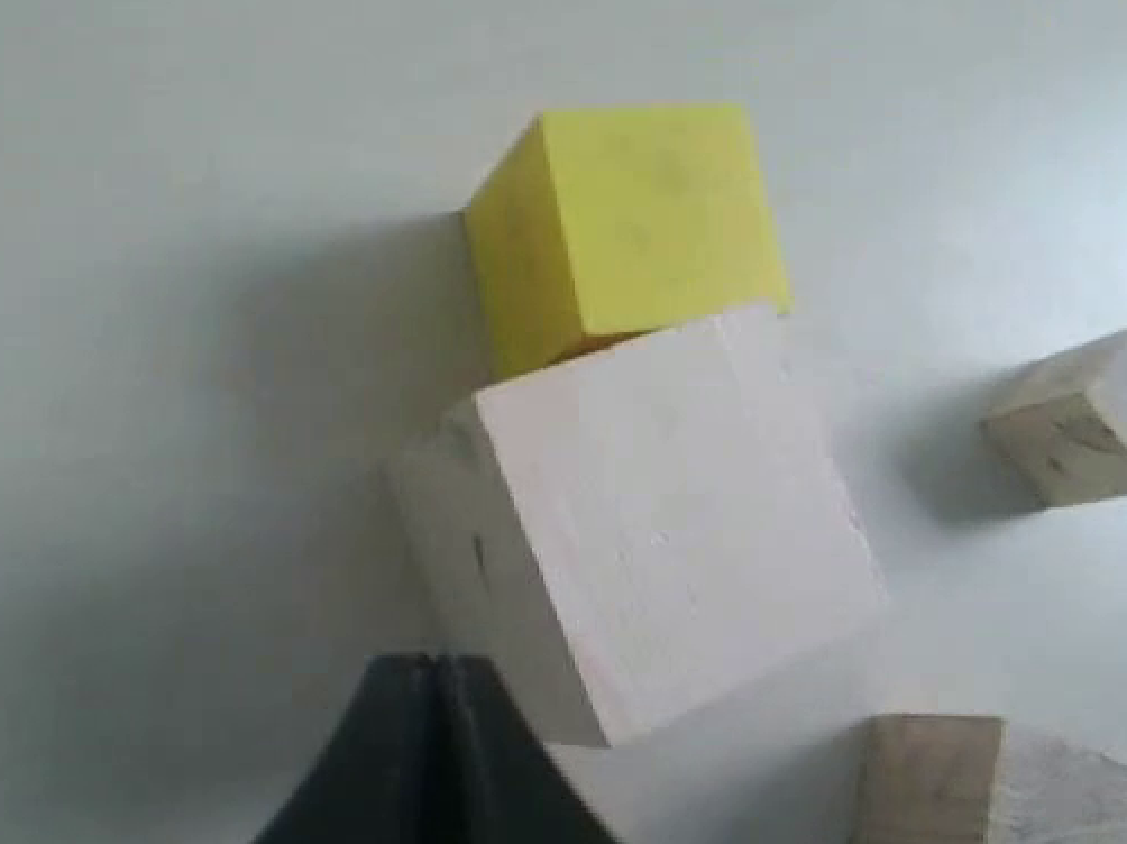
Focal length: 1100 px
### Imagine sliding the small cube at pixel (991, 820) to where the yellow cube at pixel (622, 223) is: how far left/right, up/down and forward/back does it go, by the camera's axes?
96 mm to the left / 151 mm up / 13 mm back.

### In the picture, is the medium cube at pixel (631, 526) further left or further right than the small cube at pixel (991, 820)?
Left.

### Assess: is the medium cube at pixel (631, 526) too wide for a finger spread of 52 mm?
Yes.

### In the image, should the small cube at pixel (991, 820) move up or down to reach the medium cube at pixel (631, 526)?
Up.

